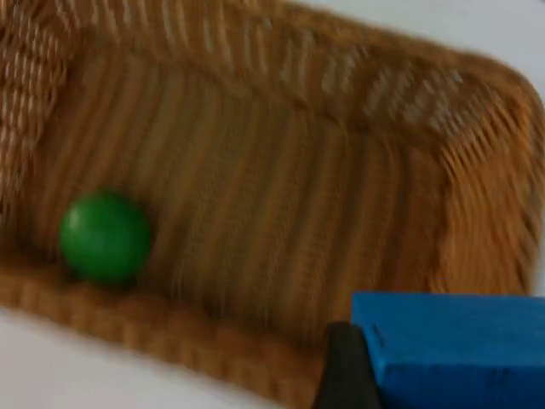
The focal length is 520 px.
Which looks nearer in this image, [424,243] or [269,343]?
[269,343]

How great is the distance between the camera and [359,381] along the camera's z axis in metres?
0.09

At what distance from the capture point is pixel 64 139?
29.6cm

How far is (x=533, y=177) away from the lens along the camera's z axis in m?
0.25

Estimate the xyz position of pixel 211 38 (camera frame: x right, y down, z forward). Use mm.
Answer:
(-33, -98, 284)

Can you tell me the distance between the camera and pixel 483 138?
10.89 inches

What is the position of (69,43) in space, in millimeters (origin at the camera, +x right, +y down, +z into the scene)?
(-115, -100, 298)

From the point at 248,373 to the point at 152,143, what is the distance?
14.1 centimetres

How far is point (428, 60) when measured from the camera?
26.0cm

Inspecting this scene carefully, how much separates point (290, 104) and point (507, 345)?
22.8 cm

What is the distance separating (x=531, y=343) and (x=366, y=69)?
20.4 centimetres

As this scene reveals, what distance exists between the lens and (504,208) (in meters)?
0.26

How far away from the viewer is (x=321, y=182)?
29.4cm

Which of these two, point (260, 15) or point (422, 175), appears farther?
point (422, 175)

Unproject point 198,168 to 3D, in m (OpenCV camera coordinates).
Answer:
(-0.041, -0.029, 0.294)

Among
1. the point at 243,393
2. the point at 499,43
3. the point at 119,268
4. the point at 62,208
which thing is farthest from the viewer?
the point at 499,43

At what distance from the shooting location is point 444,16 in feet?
1.10

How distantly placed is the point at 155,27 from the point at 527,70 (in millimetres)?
228

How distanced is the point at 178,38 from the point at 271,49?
5.4 cm

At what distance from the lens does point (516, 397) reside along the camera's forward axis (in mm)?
88

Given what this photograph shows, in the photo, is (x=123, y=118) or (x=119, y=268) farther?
(x=123, y=118)

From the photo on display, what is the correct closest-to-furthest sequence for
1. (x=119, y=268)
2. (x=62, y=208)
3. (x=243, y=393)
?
(x=243, y=393), (x=119, y=268), (x=62, y=208)

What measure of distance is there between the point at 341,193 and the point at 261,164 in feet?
0.16
